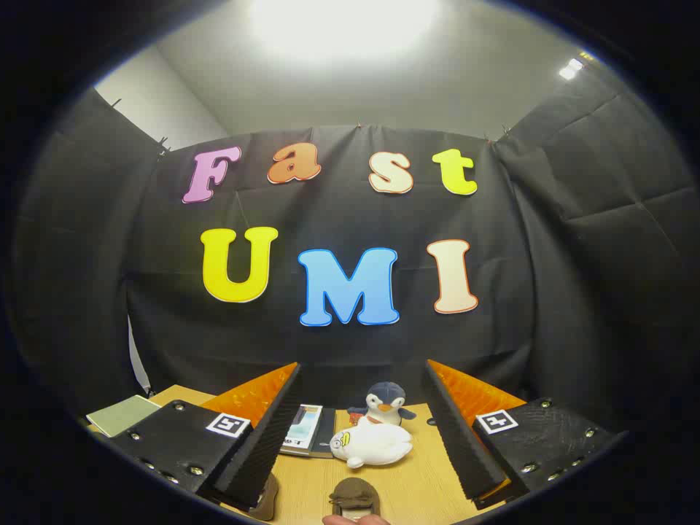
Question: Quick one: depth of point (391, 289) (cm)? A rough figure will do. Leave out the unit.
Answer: 80

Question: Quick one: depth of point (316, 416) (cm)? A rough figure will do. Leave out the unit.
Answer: 53

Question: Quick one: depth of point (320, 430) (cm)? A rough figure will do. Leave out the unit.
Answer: 48

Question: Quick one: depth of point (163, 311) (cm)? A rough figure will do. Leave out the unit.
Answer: 78

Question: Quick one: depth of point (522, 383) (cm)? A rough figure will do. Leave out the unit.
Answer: 62

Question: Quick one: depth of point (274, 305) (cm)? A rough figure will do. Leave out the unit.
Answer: 80

